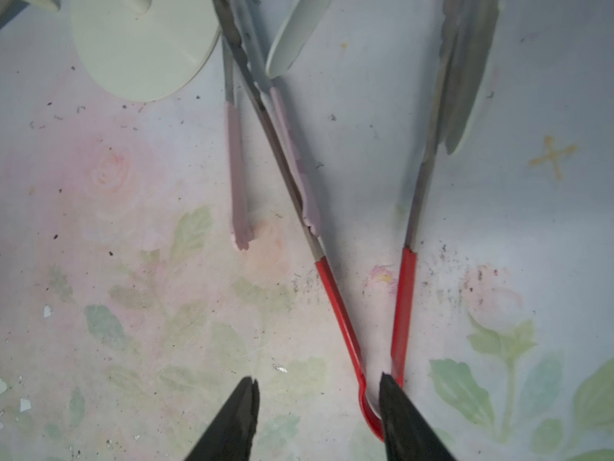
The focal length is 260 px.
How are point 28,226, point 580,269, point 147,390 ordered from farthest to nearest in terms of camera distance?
point 28,226
point 147,390
point 580,269

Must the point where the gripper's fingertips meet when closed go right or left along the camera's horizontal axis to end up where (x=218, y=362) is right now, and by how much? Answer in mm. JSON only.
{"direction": "left", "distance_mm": 76}

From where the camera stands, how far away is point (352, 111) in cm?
18.9

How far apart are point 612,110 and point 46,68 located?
439 millimetres

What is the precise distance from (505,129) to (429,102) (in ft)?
0.167

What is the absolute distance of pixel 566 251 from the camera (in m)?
0.164

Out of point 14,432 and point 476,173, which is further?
point 14,432

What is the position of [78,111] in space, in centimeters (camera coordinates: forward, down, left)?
(23.8, -9.9, 20.5)

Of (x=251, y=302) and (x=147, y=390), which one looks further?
(x=147, y=390)

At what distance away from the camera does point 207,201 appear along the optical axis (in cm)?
21.3

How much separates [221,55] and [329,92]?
9.2cm

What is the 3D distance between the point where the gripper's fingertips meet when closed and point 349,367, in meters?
0.111

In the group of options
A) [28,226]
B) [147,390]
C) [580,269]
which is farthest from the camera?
[28,226]

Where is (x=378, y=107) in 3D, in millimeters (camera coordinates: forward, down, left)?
(185, -81, -51)

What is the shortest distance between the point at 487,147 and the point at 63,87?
1.158 ft

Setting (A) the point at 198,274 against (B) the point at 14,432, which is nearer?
(A) the point at 198,274

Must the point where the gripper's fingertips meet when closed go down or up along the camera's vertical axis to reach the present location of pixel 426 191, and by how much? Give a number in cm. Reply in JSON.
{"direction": "up", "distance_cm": 7.8}

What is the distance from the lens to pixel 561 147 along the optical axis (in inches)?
6.41

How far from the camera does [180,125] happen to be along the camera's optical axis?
217 millimetres

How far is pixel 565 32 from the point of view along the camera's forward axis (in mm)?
162

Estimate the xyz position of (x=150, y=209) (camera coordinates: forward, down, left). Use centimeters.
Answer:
(22.4, -1.6, 13.4)

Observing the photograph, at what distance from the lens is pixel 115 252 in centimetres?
23.2

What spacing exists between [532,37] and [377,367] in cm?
22.8

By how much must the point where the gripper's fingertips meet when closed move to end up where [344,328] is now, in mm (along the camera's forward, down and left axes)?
(86, 11, -24)

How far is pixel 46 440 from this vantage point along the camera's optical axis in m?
0.251

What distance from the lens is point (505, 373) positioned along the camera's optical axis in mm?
171

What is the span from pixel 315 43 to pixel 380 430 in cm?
26.7
